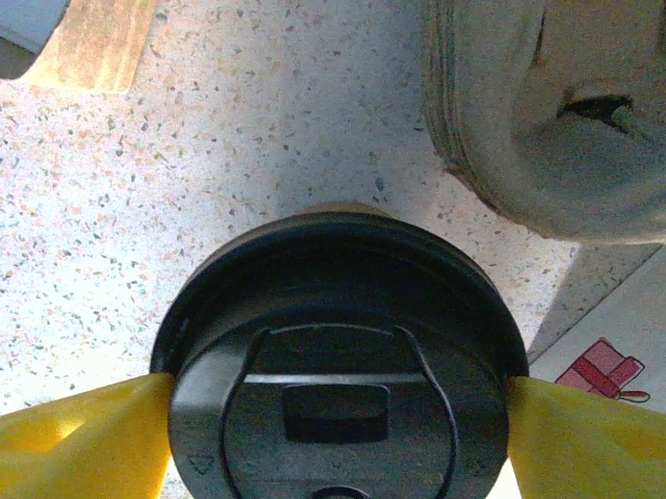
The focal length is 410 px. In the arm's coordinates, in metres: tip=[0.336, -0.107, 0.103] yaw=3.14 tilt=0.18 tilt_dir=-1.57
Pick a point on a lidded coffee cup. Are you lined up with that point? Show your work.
Lidded coffee cup: at (338, 364)
Spot straight below the gripper: (338, 397)
Error right in the picture ≈ 0.000 m
Error up in the picture ≈ 0.016 m
Picture right, in the arm's axes = (cos(yaw), sin(yaw)) = (cos(3.14), sin(3.14)) = (-1.000, 0.002)
Picture up, in the arm's axes = (-sin(yaw), cos(yaw)) = (-0.002, -1.000)
Move = error right × picture right + error up × picture up = 0.000 × (-1.000, 0.002) + 0.016 × (-0.002, -1.000) = (0.000, -0.016) m
New position = tip + move = (0.336, -0.107) + (0.000, -0.016) = (0.336, -0.123) m
Length of the move = √(0.000² + (-0.016)²) = 0.016 m
Lined up (within 0.02 m)? 0.016 < 0.02, so yes
